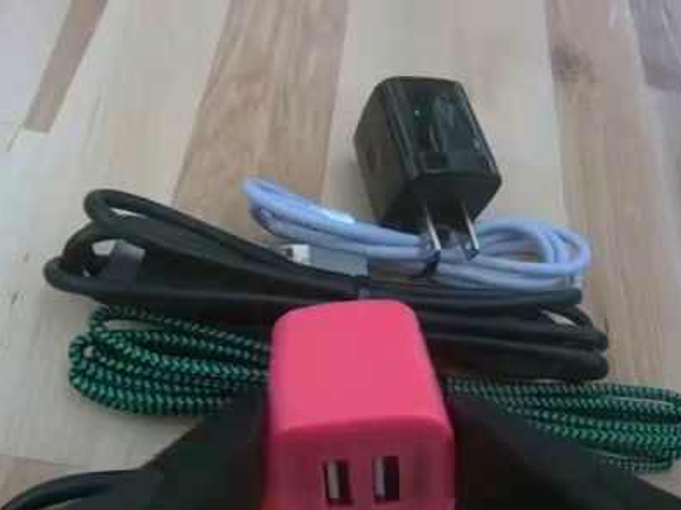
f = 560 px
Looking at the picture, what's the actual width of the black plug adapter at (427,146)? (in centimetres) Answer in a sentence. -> Side to side, the width of the black plug adapter at (427,146) is about 4.9 cm.
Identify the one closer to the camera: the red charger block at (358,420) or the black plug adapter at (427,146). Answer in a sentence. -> Between the red charger block at (358,420) and the black plug adapter at (427,146), the one more in the foreground is the red charger block.
